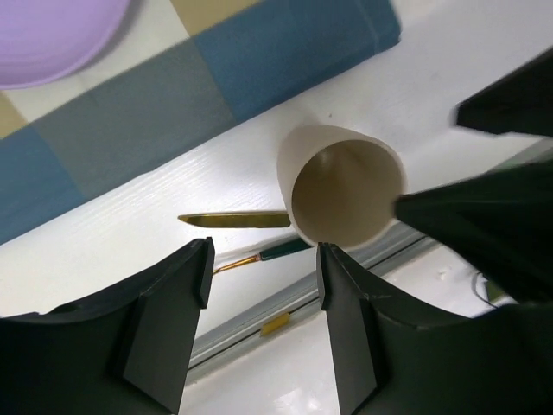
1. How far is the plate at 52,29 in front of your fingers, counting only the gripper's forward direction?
About 0.162 m.
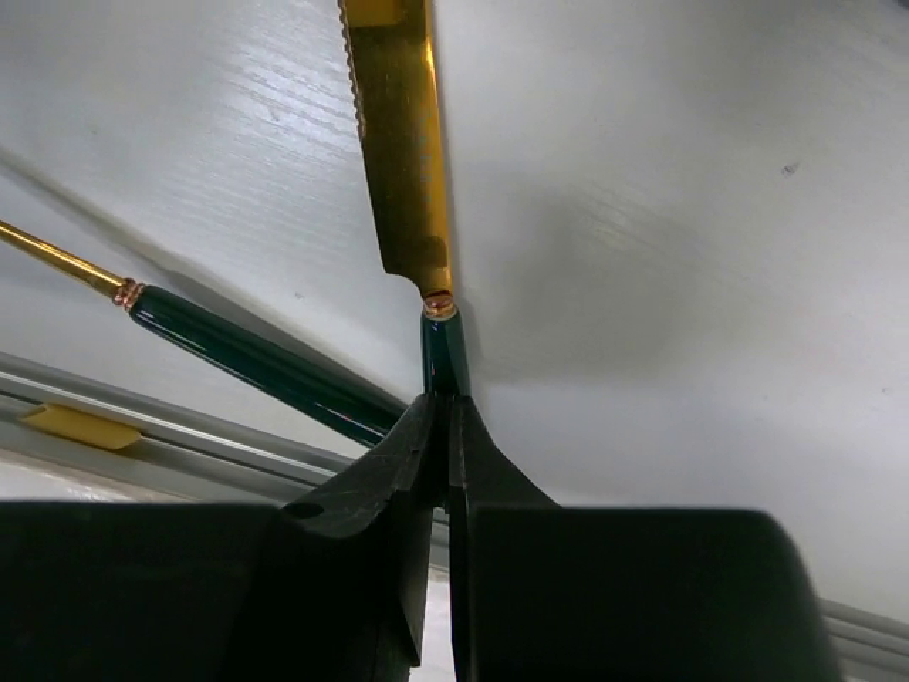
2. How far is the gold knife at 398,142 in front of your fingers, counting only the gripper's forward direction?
About 0.021 m.
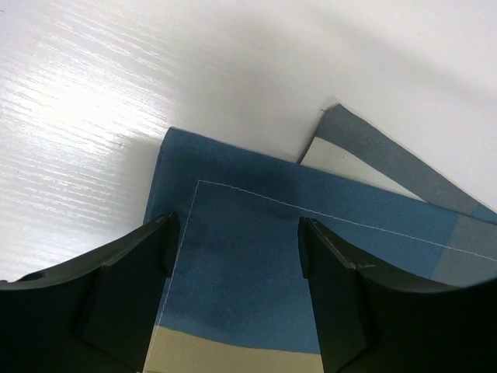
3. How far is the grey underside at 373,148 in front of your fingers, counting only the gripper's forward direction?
About 0.037 m.
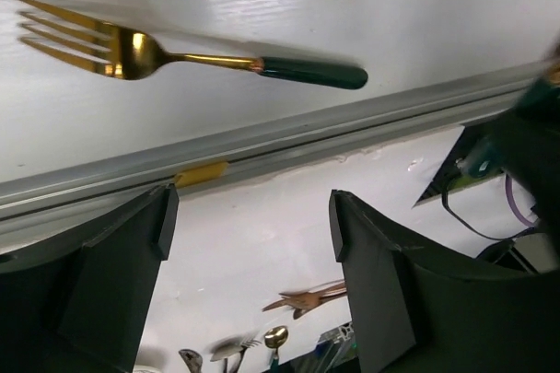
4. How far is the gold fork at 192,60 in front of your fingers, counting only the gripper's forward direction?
About 0.062 m.
